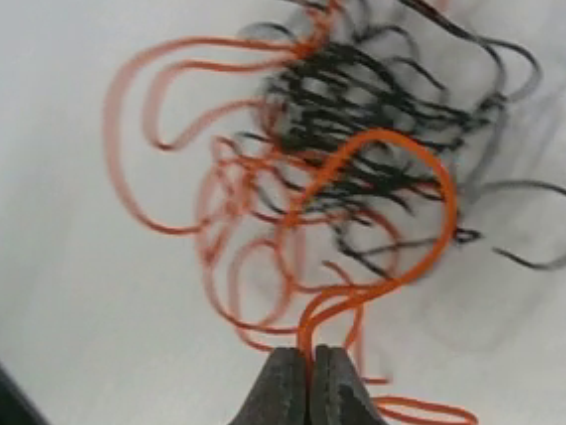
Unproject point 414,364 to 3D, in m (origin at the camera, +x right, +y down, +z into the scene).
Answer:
(0.041, 0.048, 0.265)

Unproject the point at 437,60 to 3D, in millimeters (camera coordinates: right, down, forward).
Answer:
(46, -45, 256)

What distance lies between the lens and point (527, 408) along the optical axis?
0.245 meters

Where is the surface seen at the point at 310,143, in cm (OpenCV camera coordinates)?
(0.9, -2.0, 25.6)

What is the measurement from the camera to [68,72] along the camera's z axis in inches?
13.59

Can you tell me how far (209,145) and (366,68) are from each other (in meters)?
0.071

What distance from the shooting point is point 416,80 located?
0.260 meters

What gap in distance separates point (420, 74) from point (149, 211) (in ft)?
0.393

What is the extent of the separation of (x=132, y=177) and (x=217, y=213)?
0.043 metres

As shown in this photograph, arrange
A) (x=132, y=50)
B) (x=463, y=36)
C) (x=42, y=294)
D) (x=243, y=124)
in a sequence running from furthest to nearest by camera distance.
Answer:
(x=42, y=294) → (x=132, y=50) → (x=243, y=124) → (x=463, y=36)

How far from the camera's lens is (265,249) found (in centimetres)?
29.5

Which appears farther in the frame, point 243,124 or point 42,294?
point 42,294

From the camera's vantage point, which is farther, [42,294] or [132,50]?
[42,294]

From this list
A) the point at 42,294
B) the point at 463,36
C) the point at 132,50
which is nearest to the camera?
the point at 463,36

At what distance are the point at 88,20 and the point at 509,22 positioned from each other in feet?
0.554

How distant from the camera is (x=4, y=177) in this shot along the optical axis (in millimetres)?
371

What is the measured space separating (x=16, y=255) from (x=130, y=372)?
77 millimetres

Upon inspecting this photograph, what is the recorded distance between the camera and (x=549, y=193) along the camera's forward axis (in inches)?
9.39

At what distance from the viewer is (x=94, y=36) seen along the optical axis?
13.23 inches

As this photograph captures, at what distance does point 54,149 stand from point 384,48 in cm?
15.3

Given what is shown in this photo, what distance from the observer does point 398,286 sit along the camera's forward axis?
267 mm

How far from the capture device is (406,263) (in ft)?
0.866
